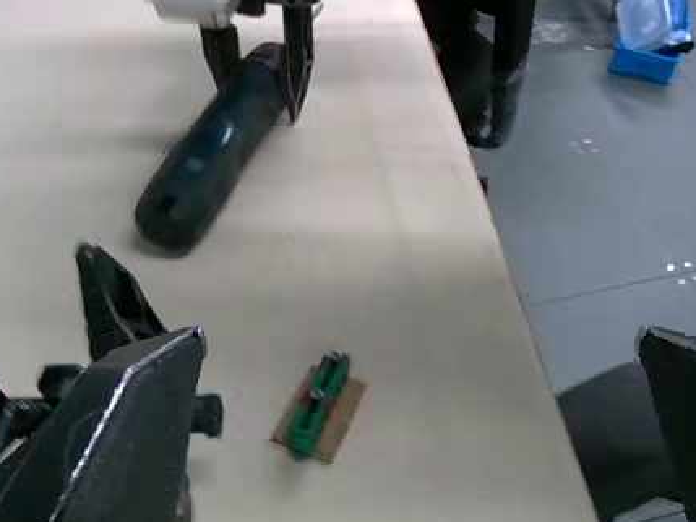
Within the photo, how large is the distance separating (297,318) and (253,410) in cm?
5.4

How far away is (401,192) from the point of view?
1.237 feet

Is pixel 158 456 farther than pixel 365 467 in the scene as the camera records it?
No

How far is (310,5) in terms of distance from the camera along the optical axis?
367 mm

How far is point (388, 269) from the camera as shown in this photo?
33.2 centimetres

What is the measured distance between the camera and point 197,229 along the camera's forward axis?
0.341m

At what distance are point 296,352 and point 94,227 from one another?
144 millimetres

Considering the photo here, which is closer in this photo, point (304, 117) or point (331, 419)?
point (331, 419)

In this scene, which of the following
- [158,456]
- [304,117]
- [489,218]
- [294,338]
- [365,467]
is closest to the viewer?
[158,456]

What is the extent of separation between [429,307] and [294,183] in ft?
0.393

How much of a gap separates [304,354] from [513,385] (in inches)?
3.78

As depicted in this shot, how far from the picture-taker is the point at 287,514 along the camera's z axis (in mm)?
241

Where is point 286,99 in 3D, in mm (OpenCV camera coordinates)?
(-39, -101, 415)

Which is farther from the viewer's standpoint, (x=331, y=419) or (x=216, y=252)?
(x=216, y=252)

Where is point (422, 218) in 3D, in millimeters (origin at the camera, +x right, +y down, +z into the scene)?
(42, -24, 361)

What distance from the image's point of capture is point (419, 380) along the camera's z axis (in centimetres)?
28.3

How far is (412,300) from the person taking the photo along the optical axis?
317 mm

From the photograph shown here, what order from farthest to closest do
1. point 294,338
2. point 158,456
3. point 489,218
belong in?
1. point 489,218
2. point 294,338
3. point 158,456

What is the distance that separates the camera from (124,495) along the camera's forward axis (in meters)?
0.068

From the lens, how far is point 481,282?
1.063 ft

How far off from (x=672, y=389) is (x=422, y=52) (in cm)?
44.0

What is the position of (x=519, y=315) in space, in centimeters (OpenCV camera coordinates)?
(8.4, 2.7, 30.8)

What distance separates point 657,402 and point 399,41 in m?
0.452
